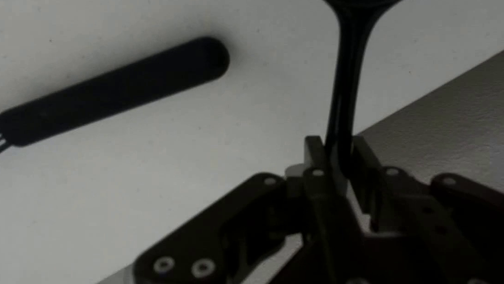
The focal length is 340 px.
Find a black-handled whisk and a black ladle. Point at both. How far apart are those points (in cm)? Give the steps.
Black-handled whisk: at (120, 86), depth ≈ 17.1 cm
Black ladle: at (349, 31), depth ≈ 12.9 cm
Difference in the image plane ≈ 10.9 cm
Depth difference = 17.1 - 12.9 = 4.2 cm
Distance = sqrt(difference in the image plane^2 + depth difference^2) = sqrt(10.9^2 + 4.2^2) = 11.7 cm
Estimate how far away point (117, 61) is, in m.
0.184
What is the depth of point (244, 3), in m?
0.174
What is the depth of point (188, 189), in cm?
26.7
